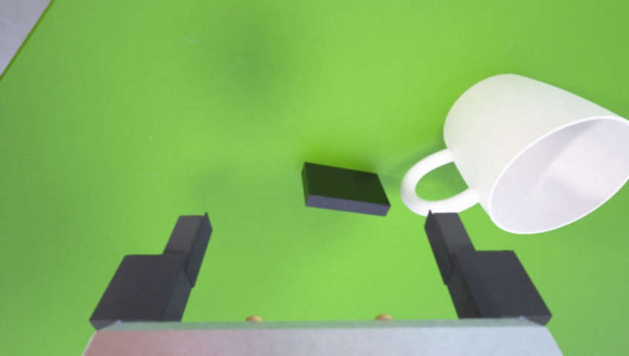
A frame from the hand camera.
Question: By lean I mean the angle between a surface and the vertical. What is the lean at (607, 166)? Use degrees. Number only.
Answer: 1

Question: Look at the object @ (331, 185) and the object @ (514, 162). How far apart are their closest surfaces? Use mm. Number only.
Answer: 10

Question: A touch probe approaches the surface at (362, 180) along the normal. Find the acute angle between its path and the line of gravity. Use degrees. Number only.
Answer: 90

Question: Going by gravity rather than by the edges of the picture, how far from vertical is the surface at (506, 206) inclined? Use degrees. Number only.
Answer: 3

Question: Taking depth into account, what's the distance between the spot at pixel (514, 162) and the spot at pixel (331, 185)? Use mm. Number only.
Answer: 145

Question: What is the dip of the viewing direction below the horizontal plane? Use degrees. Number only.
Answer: 52

